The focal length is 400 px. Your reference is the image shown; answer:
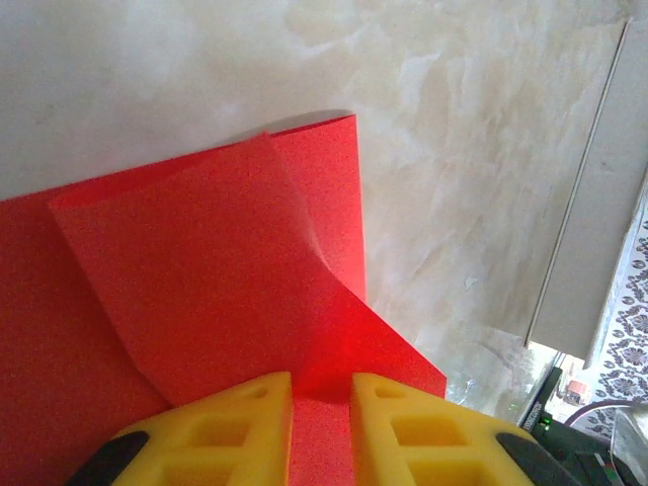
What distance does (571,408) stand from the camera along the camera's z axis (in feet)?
1.736

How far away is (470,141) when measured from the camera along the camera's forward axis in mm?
144

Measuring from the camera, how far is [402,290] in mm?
132

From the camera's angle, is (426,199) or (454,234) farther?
(454,234)

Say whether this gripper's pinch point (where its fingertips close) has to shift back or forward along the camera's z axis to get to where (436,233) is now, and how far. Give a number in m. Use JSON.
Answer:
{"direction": "forward", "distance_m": 0.048}

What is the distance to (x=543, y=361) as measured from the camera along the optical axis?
0.395 meters

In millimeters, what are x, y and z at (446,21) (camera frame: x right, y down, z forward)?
(37, -65, 113)

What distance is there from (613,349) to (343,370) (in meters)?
0.708

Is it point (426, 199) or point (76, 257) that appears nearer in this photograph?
point (76, 257)

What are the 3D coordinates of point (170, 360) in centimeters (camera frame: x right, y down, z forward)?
(-2.6, 2.0, 6.9)

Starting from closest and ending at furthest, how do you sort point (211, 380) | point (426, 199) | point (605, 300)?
point (211, 380), point (426, 199), point (605, 300)

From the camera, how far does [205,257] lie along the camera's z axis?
0.226 feet

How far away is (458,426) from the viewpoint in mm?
67

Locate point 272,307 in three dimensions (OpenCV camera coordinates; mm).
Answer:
(-9, 12, 81)

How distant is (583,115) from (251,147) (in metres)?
0.290

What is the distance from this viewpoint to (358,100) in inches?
3.67

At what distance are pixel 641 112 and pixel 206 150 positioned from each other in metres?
0.354

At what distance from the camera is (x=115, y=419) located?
65 millimetres

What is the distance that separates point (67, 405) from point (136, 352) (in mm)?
12

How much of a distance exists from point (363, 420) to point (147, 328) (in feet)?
0.133

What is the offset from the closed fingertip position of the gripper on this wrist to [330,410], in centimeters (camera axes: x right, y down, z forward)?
(0.2, 0.7, 0.5)

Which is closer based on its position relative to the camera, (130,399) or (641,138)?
(130,399)

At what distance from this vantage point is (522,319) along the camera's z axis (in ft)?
0.916

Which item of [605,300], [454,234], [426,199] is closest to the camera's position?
[426,199]

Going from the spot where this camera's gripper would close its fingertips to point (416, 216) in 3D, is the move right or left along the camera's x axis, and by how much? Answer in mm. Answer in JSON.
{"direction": "right", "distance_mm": 31}

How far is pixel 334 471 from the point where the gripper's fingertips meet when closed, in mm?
30

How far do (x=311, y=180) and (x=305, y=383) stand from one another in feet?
0.149
